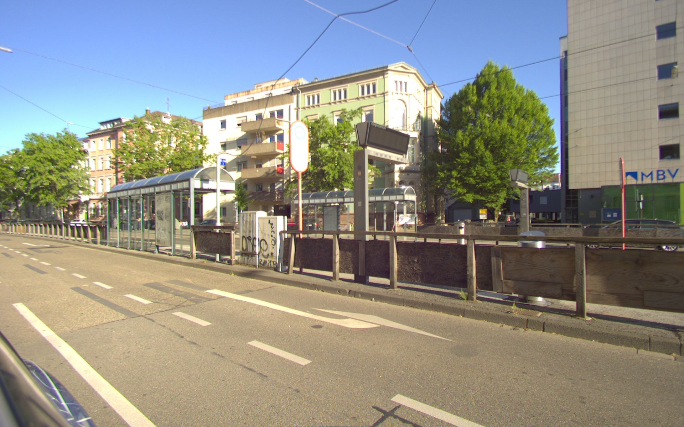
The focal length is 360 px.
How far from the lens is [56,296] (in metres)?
6.85

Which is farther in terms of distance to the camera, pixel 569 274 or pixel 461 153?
pixel 461 153

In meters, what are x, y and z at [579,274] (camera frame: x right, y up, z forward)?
(3.17, -0.79, 4.65)

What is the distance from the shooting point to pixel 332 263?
7512 mm

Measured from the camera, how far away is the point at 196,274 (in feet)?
30.3

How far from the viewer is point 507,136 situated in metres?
27.5

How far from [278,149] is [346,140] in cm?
1020

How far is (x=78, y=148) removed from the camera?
56846 millimetres

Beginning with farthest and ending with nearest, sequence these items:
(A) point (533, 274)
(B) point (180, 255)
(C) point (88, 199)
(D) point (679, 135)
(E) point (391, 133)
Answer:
(C) point (88, 199) > (D) point (679, 135) > (B) point (180, 255) > (E) point (391, 133) > (A) point (533, 274)

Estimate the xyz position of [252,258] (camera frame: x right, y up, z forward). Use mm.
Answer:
(-2215, -1194, 9370)

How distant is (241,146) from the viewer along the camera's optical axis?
147ft

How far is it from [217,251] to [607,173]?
3536 centimetres

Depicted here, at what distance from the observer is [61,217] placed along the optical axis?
65482mm

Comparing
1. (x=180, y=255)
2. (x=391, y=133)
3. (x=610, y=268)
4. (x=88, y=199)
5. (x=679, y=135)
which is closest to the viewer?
(x=610, y=268)

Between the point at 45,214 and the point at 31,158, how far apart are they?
857 inches

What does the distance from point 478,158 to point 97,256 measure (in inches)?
1254

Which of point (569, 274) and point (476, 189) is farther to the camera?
point (476, 189)

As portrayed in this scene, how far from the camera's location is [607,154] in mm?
31888

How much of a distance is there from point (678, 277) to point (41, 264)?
51.6ft

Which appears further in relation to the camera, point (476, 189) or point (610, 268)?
point (476, 189)

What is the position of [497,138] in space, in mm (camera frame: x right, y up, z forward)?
(12596, 5670, 27896)

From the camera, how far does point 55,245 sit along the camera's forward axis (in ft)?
66.2

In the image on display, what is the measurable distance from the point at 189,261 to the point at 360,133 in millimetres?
7010
